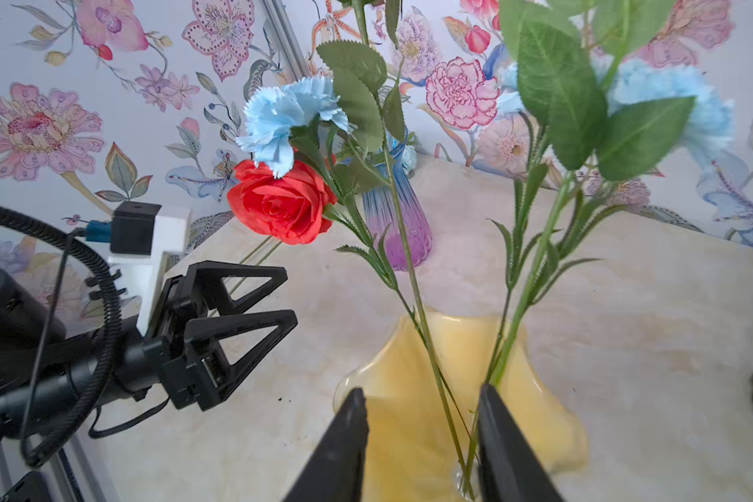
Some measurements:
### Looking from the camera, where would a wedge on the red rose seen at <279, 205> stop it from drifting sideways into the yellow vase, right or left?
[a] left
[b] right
b

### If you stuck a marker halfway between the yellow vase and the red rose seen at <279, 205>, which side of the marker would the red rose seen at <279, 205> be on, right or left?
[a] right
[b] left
b

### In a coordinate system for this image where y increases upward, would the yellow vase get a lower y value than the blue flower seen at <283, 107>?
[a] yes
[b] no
a

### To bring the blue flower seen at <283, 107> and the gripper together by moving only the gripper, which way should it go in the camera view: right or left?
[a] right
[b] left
b

